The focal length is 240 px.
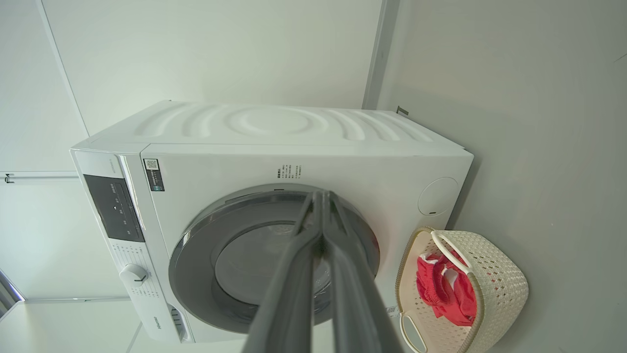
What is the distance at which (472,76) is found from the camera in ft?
1.95

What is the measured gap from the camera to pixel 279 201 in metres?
0.44

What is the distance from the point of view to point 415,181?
19.08 inches

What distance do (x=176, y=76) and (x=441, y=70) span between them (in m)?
0.87

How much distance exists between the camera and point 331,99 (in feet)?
3.07

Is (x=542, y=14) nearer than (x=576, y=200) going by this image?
No

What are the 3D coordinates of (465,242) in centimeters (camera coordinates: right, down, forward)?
(31.0, 10.0, 48.1)

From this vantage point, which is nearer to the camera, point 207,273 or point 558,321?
point 558,321

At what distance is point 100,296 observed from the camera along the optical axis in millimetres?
1266

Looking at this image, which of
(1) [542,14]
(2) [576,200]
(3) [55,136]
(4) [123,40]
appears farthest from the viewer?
(3) [55,136]

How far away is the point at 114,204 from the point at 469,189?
0.75 metres

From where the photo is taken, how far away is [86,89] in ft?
2.68

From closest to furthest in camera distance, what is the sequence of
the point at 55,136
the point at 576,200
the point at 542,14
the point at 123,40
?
the point at 576,200
the point at 542,14
the point at 123,40
the point at 55,136

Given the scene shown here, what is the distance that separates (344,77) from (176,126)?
0.62 meters

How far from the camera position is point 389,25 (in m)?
0.82

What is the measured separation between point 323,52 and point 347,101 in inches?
7.70

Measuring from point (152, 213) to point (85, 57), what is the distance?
28.94 inches

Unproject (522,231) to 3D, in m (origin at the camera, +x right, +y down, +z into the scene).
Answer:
(0.402, 0.073, 0.444)

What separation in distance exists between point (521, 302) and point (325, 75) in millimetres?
854

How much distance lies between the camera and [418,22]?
78.8 cm

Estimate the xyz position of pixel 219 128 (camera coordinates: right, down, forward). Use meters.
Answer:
(-0.208, -0.146, 0.537)

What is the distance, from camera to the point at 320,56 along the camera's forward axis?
0.85 metres
